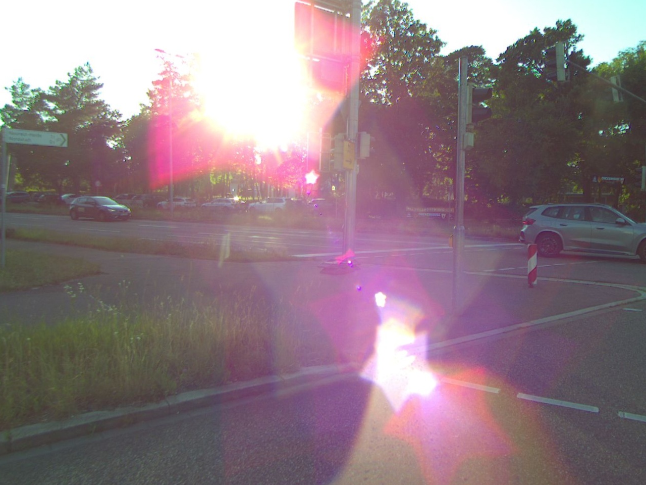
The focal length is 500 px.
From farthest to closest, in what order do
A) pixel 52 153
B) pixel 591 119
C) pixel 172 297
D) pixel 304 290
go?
pixel 52 153, pixel 591 119, pixel 304 290, pixel 172 297

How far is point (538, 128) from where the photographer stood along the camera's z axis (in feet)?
125

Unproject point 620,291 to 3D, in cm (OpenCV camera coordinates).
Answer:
(535, 85, 909)

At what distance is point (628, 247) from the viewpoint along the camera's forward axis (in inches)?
561

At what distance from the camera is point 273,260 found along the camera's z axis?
1270cm

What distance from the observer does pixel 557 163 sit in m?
40.4

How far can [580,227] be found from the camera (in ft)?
48.5

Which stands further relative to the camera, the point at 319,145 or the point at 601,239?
the point at 601,239

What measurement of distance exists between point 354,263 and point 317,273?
149cm

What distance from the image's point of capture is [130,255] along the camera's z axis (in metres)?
12.9

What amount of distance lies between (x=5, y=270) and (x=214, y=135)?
55766 mm

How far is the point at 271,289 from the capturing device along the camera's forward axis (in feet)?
27.6

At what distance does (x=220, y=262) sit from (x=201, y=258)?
3.46ft

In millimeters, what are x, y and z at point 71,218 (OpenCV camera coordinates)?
(-15472, -1435, 30795)

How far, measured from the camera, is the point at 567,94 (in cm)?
4201

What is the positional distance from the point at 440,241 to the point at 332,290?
1140cm

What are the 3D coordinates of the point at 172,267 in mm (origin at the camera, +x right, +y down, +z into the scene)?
(-3251, 508, 10871)

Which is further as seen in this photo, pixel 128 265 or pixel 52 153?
pixel 52 153

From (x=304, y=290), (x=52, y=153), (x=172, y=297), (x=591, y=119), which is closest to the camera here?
(x=172, y=297)

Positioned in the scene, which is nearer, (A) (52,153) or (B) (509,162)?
(B) (509,162)

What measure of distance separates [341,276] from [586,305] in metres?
4.43

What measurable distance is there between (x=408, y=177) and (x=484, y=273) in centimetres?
3039

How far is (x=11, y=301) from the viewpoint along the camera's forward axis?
6.77 metres
